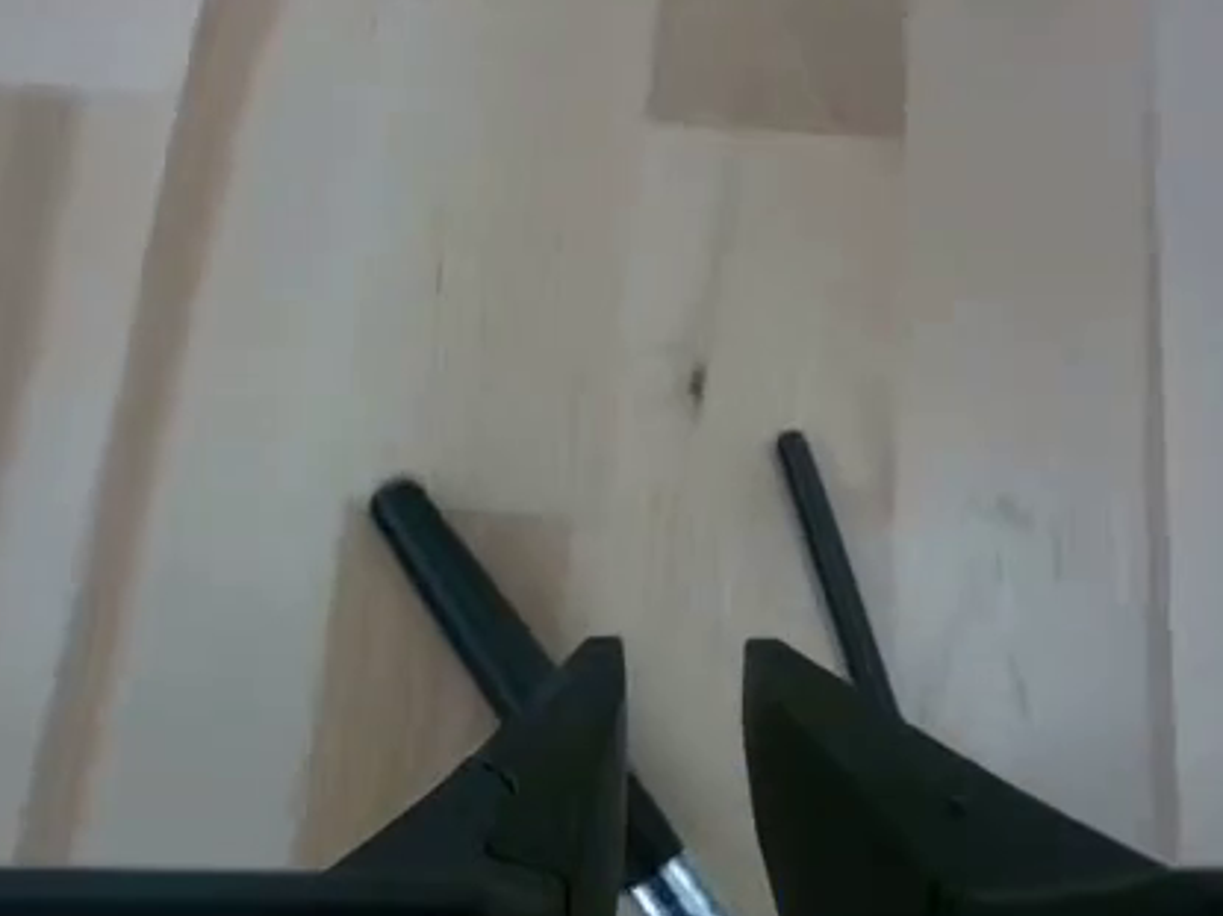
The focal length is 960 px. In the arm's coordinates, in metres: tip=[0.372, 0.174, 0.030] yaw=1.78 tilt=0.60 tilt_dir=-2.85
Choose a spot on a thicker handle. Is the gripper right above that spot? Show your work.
Thicker handle: pixel (505, 646)
Going straight down, the gripper lands at: (675, 685)
Error right in the picture ≈ -0.026 m
Error up in the picture ≈ 0.004 m
Picture right, in the arm's axes = (cos(yaw), sin(yaw)) = (cos(1.78), sin(1.78)) = (-0.208, 0.978)
Picture up, in the arm's axes = (-sin(yaw), cos(yaw)) = (-0.978, -0.208)
Move = error right × picture right + error up × picture up = -0.026 × (-0.208, 0.978) + 0.004 × (-0.978, -0.208) = (0.001, -0.026) m
Target = tip + move = (0.372, 0.174) + (0.001, -0.026) = (0.373, 0.148) m
Distance to move = √(0.001² + (-0.026)²) = 0.026 m
Lined up (within 0.02 m)? 0.026 ≥ 0.02, so no
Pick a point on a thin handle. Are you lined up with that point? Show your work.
Thin handle: pixel (832, 593)
Going straight down, the gripper lands at: (675, 685)
Error right in the picture ≈ 0.024 m
Error up in the picture ≈ 0.013 m
Picture right, in the arm's axes = (cos(yaw), sin(yaw)) = (cos(1.78), sin(1.78)) = (-0.208, 0.978)
Picture up, in the arm's axes = (-sin(yaw), cos(yaw)) = (-0.978, -0.208)
Move = error right × picture right + error up × picture up = 0.024 × (-0.208, 0.978) + 0.013 × (-0.978, -0.208) = (-0.018, 0.021) m
Target = tip + move = (0.372, 0.174) + (-0.018, 0.021) = (0.354, 0.195) m
Distance to move = √((-0.018)² + 0.021²) = 0.028 m
Lined up (within 0.02 m)? 0.028 ≥ 0.02, so no
